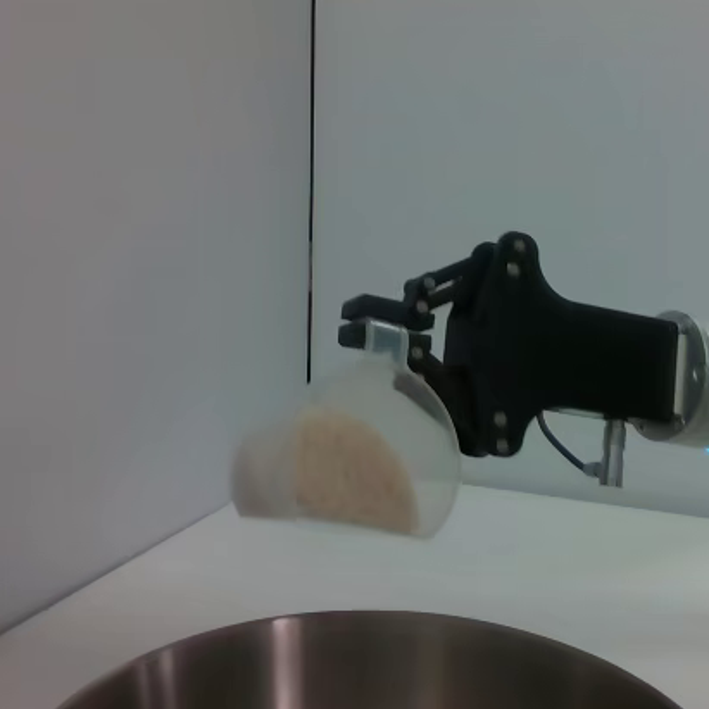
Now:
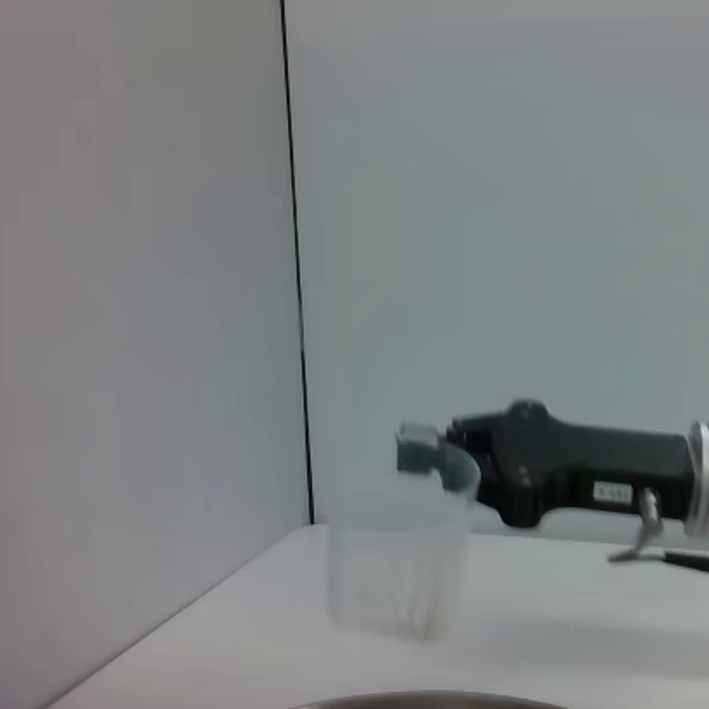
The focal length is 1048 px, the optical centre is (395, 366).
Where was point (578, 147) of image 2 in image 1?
[597, 108]
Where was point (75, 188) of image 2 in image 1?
[93, 108]
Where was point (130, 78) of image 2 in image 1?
[155, 2]
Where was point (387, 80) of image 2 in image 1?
[412, 26]
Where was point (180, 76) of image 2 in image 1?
[205, 5]
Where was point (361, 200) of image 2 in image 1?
[377, 147]
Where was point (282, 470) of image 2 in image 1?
[279, 408]
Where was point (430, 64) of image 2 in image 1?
[456, 14]
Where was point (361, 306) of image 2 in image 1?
[369, 252]
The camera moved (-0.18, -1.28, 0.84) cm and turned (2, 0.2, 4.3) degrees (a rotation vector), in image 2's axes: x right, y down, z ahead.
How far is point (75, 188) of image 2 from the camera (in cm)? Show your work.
Same point in image 1: (93, 108)
Lens distortion: small
Without the rotation = (93, 108) rotated by (-2, -0.2, -4.3) degrees = (74, 169)
Parallax in y = 169 - 188 = -19 px
Pixels from centre = 169 - 366 = -197 px
Depth = (focal length * move down - pixels from centre * move ahead) / parallax = (1048 * (-1.28) - (-197) * 0.84) / (-19) = (-1341.44 - (-165.48)) / (-19) = -1175.96 / (-19) = 61.9 cm
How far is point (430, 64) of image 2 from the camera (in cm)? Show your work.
Same point in image 1: (456, 14)
Lens distortion: small
Without the rotation = (456, 14) rotated by (-2, -0.2, -4.3) degrees = (427, 51)
Parallax in y = 51 - 64 = -13 px
Pixels from centre = 51 - 366 = -315 px
Depth = (focal length * move down - pixels from centre * move ahead) / parallax = (1048 * (-1.28) - (-315) * 0.84) / (-13) = (-1341.44 - (-264.6)) / (-13) = -1076.84 / (-13) = 82.8 cm
